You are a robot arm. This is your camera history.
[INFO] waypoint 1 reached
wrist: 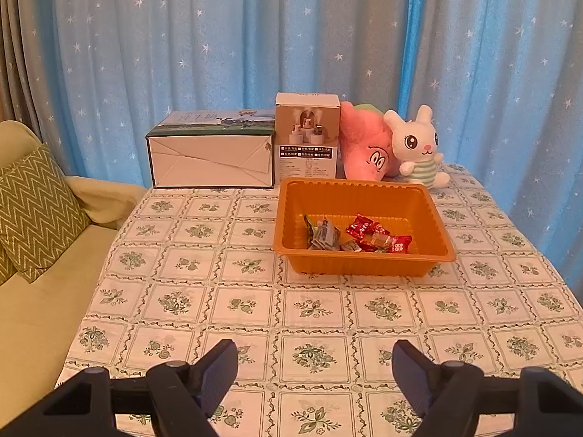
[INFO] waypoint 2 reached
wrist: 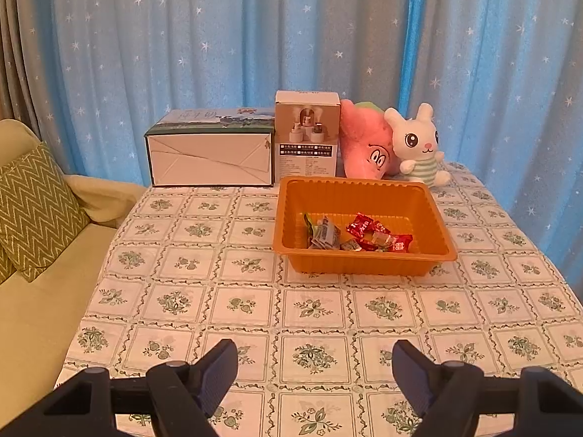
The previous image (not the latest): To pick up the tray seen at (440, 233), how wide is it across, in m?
About 0.276 m.
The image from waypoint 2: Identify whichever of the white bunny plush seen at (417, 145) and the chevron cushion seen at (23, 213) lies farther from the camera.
The chevron cushion is further away.
